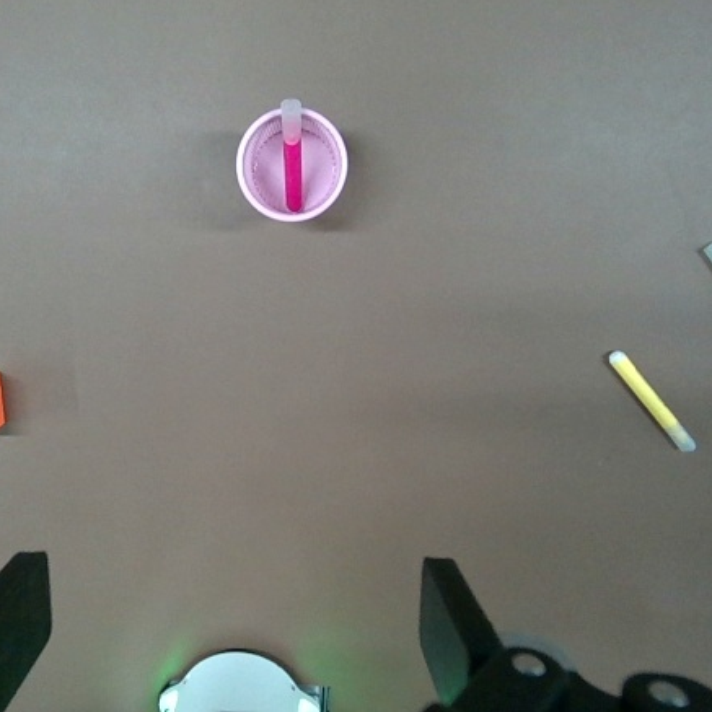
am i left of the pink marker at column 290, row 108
yes

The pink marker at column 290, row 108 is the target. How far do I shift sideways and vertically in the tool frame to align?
You'd move 2.1 centimetres right and 22.3 centimetres up.

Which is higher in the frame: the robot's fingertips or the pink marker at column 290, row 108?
The pink marker at column 290, row 108 is higher in the frame.

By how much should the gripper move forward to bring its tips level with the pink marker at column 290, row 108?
It's 34.0 centimetres.

